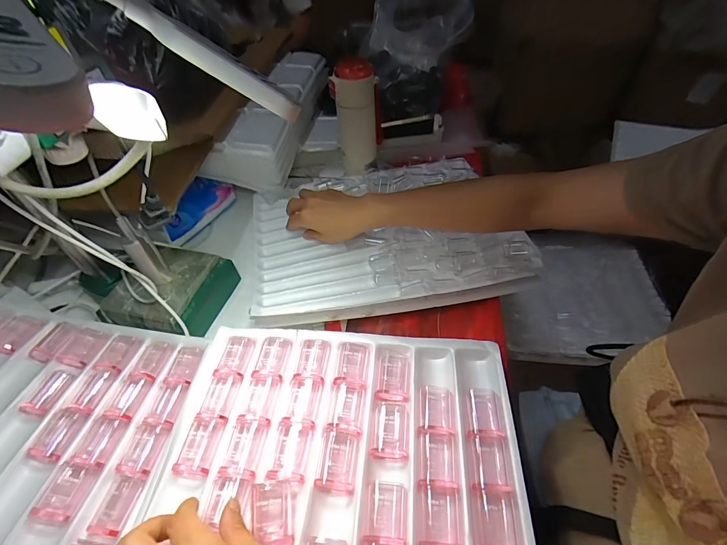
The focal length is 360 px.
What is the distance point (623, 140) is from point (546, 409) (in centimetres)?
94.9

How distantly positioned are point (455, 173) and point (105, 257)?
51.9 centimetres

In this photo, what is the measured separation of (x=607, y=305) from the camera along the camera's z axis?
81.5 cm

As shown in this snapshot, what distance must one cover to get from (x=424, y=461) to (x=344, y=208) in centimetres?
30.3

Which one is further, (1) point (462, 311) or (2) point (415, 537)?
(1) point (462, 311)

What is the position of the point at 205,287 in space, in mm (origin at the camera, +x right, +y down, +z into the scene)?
(-211, 20, 488)

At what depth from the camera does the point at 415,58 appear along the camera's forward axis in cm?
63.9

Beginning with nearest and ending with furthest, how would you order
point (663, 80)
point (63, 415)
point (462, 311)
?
point (63, 415) < point (462, 311) < point (663, 80)

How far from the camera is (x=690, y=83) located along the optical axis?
1.118m

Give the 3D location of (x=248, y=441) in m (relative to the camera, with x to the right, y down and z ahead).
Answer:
(-0.100, 0.148, 0.317)

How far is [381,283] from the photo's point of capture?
466 mm

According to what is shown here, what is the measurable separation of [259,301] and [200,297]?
85mm

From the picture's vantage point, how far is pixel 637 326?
773 mm

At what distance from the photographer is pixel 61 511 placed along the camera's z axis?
0.321 metres

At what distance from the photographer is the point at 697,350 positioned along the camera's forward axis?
215 mm

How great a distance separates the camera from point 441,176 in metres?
0.609

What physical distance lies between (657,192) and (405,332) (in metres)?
0.313

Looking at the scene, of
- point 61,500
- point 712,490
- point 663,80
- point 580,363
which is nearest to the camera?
point 712,490

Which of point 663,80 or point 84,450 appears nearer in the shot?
point 84,450

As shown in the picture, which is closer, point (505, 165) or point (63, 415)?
point (63, 415)

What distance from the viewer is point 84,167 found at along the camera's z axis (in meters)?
0.344

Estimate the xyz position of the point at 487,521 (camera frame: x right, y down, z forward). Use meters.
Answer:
(0.096, 0.191, 0.273)

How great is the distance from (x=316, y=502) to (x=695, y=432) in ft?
0.872
